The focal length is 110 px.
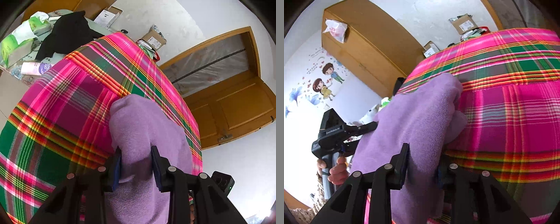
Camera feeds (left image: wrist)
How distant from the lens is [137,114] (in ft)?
0.432

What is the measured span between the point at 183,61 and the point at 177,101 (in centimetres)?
123.0

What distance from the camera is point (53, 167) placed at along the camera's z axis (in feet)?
0.248

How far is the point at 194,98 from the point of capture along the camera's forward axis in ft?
5.143

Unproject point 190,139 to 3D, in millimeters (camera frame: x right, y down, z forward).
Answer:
(256, 85, 450)

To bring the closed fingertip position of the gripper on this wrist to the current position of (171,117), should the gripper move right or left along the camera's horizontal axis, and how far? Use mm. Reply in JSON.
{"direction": "right", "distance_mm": 119}

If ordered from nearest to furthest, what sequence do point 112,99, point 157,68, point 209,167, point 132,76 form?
1. point 112,99
2. point 132,76
3. point 157,68
4. point 209,167

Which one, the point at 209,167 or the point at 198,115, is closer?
the point at 209,167

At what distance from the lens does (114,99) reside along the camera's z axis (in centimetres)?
16.9

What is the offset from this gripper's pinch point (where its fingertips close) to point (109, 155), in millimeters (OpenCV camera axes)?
(-36, 12, 3)

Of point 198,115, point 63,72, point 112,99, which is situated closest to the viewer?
point 63,72

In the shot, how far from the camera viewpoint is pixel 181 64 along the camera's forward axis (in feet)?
4.241

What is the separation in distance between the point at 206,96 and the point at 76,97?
5.829ft

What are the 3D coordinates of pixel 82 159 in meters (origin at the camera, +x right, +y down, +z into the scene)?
(-0.063, 0.045, 0.105)

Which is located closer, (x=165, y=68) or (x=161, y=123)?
(x=161, y=123)

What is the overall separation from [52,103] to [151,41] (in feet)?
3.599

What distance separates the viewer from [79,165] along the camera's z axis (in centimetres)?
10.0

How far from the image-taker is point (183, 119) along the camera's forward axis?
447mm

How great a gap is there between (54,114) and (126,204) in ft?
0.399

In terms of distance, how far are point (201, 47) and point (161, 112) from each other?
1.239 metres

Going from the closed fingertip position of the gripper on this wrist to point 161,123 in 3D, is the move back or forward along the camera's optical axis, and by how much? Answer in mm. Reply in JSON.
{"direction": "forward", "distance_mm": 41}

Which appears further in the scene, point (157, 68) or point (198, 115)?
point (198, 115)

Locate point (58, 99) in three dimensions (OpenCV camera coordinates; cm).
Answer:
(-9.4, -2.6, 10.0)

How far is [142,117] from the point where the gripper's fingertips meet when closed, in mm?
40

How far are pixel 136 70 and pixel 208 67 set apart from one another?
160.2cm

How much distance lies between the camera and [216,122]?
3.274 ft

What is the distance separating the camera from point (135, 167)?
0.097m
